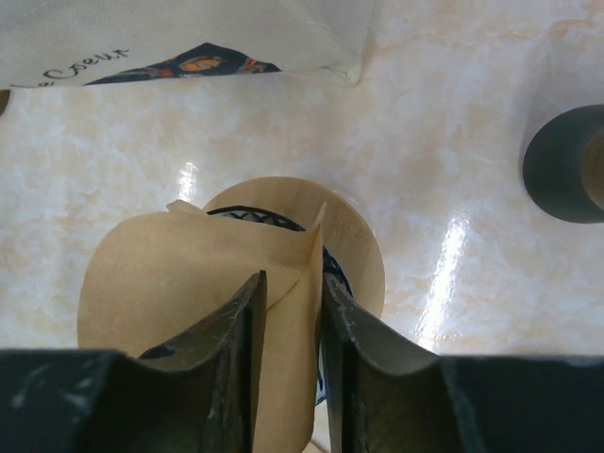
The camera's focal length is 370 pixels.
[INFO] the light-brown paper coffee filter at pixel (164, 268) horizontal offset from tool tip (cm): 5.0 to the left
[INFO] range to the light-brown paper coffee filter at pixel (164, 268) (cm): 14.4
